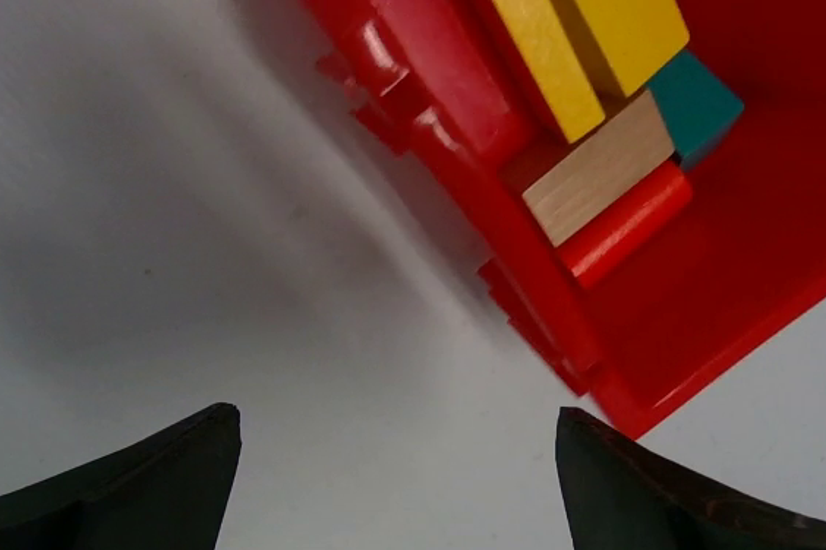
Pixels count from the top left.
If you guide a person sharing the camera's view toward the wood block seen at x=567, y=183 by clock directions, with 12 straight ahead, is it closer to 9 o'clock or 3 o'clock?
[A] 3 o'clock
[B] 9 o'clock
A

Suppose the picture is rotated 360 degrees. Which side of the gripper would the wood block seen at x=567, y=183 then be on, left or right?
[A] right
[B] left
A

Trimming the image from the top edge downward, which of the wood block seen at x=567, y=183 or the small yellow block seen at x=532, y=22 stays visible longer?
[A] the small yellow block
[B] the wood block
B

